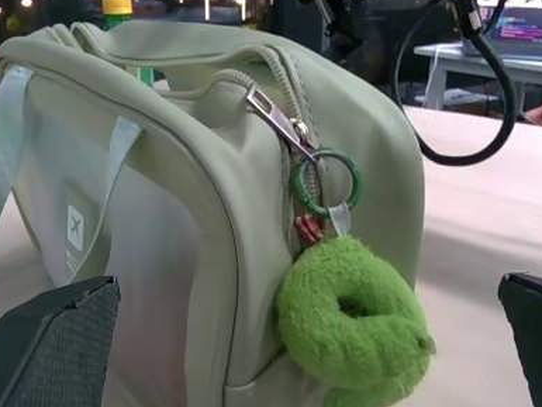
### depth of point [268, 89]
18.2 cm

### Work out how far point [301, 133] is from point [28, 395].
12.6 cm

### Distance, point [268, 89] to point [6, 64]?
14.2 cm

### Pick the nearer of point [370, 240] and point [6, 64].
point [370, 240]

